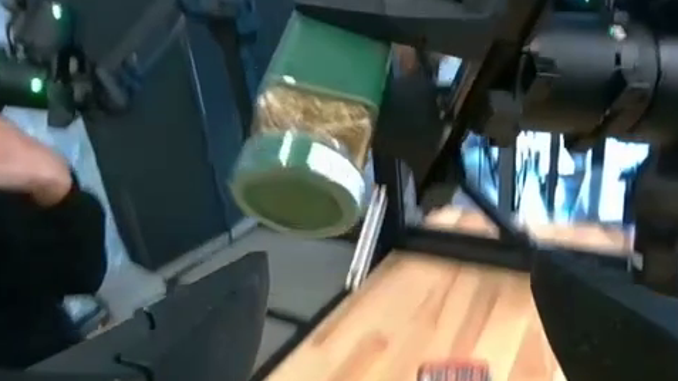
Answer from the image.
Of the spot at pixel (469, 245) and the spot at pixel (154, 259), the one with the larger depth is the spot at pixel (154, 259).
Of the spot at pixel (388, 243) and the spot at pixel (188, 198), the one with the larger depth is the spot at pixel (188, 198).
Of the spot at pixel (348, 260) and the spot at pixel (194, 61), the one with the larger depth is the spot at pixel (194, 61).
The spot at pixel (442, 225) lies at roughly 79.4 cm from the camera.
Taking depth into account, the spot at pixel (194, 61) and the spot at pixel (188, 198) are 68.0 cm apart.
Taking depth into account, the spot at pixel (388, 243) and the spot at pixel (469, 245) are 13.0 cm apart.
